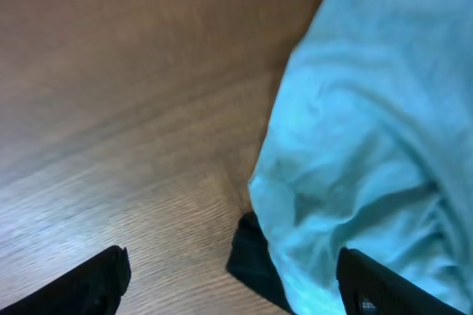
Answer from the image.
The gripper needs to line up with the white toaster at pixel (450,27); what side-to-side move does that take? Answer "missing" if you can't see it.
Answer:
missing
